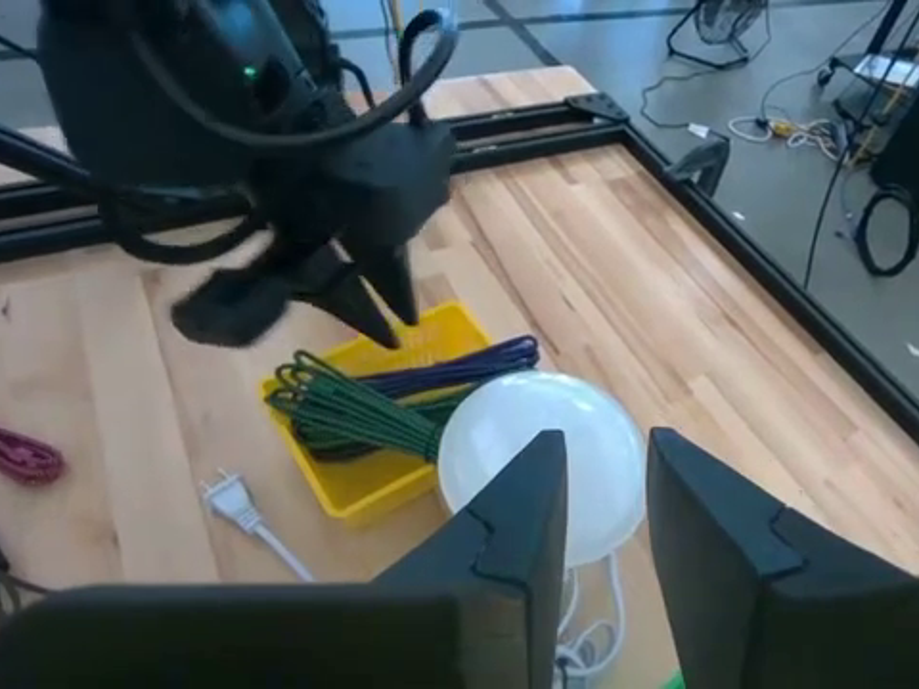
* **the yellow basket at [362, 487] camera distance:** 41.4 cm
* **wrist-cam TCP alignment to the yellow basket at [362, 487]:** Left: 13.9 cm; down: 17.7 cm
